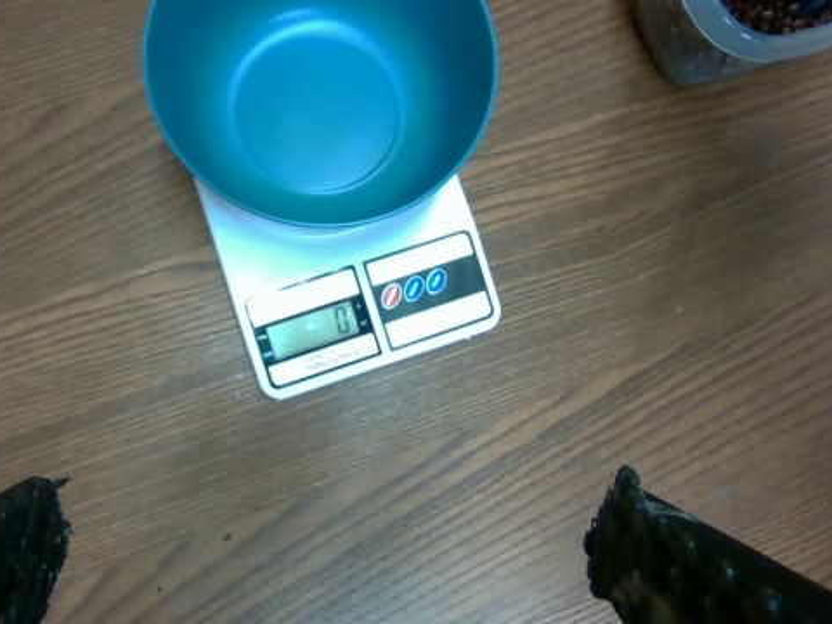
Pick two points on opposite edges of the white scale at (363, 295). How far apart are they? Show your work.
True size ≈ 15.2 cm
Opposite edges: (232, 294), (474, 220)
Size in the image = √((474 - 232)² + (294 - 220)²) = 253 px
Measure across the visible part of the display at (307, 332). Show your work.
True size ≈ 5.2 cm
Opposite edges: (270, 345), (354, 317)
Size in the image = √((354 - 270)² + (345 - 317)²) = 89 px
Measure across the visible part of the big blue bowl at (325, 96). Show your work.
True size ≈ 15.8 cm
Opposite edges: (155, 112), (491, 112)
Size in the image = 491 - 155 = 336 px
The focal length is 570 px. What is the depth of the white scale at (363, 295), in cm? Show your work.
Distance = focal length · true size / size in the image = 570 · 15.2 / 253 = 34.2 cm
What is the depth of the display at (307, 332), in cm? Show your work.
Distance = focal length · true size / size in the image = 570 · 5.2 / 89 = 33.3 cm
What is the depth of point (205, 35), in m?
0.30
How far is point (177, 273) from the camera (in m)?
0.35
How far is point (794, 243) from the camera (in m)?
0.38
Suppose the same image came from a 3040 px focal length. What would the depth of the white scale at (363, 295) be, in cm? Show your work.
Distance = focal length · true size / size in the image = 3040 · 15.2 / 253 = 182.6 cm
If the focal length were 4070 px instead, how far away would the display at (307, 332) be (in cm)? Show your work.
Distance = focal length · true size / size in the image = 4070 · 5.2 / 89 = 237.8 cm
